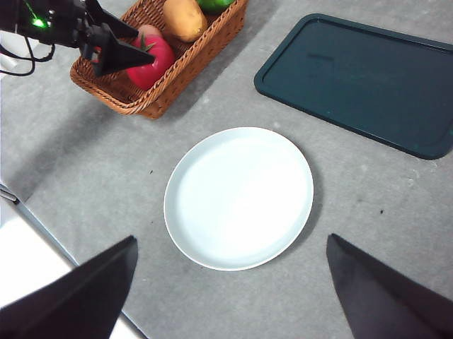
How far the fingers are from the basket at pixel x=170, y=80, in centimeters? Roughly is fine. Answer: 37 cm
